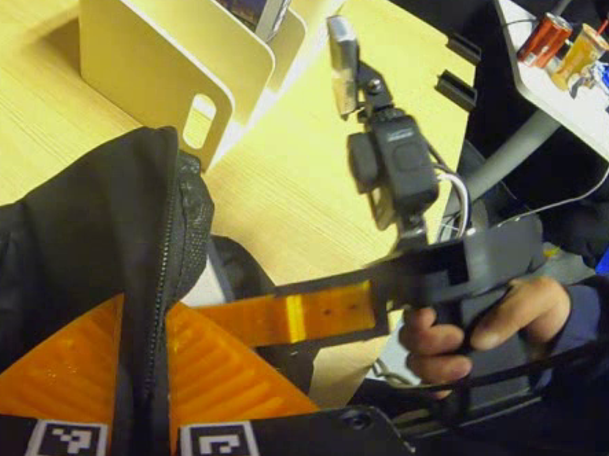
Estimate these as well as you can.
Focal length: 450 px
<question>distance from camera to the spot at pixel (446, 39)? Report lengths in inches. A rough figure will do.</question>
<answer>~34 inches.</answer>
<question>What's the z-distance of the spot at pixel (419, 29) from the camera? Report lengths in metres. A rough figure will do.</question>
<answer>~0.85 metres.</answer>
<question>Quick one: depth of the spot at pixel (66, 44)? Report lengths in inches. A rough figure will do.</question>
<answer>~19 inches.</answer>
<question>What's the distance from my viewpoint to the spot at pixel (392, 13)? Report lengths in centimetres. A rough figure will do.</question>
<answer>~84 centimetres.</answer>
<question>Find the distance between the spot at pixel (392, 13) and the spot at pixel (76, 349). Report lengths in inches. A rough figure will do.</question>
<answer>~37 inches.</answer>
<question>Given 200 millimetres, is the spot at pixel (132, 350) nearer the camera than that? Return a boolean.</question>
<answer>True</answer>
